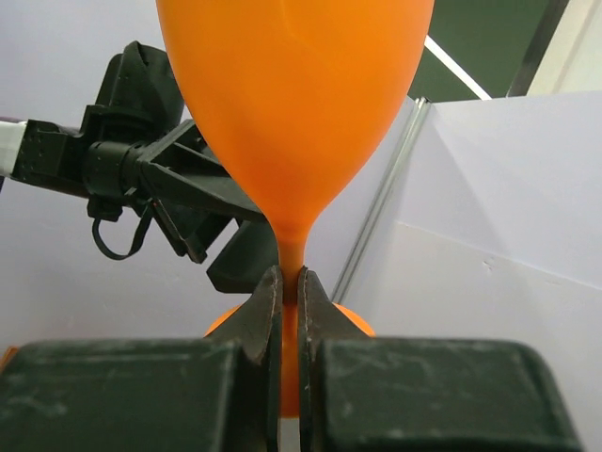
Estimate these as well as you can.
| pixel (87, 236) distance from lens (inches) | 29.5 |
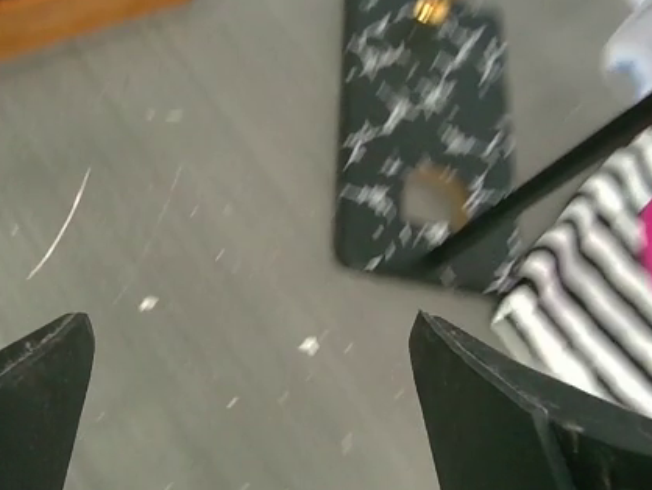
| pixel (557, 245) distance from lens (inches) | 18.6 |
